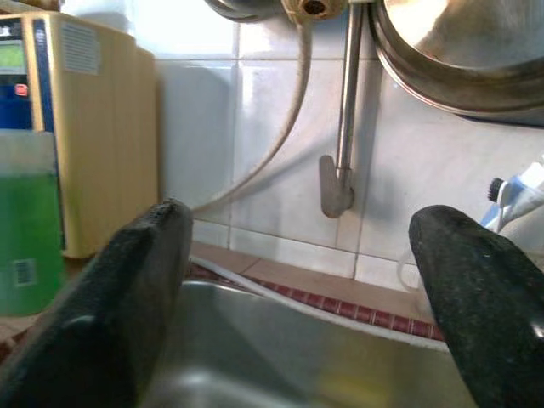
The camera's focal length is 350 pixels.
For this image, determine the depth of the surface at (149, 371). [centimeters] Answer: 6.8 cm from the camera.
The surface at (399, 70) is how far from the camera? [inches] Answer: 14.3 in, roughly.
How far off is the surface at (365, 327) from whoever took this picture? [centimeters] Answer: About 35.5 cm.
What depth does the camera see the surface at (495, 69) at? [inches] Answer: I'd estimate 11.4 in.
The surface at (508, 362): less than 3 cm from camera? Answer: no
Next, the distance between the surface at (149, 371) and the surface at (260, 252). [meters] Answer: Roughly 0.434 m in a straight line.
